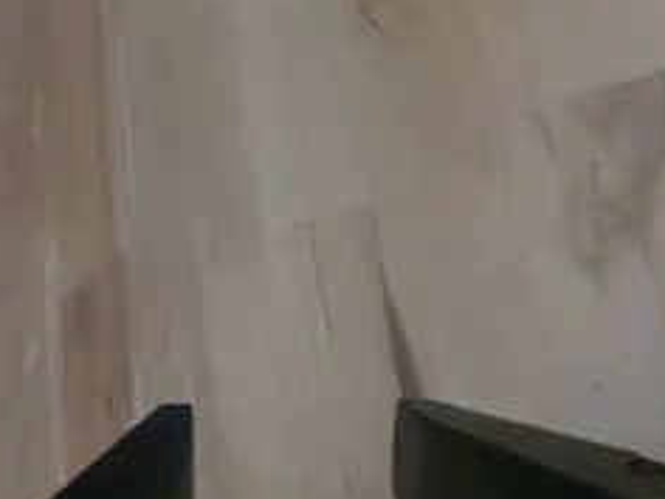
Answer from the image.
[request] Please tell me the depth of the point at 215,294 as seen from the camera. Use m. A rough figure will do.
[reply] 0.17 metres.
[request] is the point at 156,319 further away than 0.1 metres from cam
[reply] Yes.
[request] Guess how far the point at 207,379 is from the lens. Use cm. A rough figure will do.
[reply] 16 centimetres.
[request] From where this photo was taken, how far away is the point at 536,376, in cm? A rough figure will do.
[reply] 15 centimetres.
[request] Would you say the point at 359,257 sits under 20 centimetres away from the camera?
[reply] Yes.
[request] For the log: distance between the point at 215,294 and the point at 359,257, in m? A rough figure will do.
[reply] 0.03 metres.
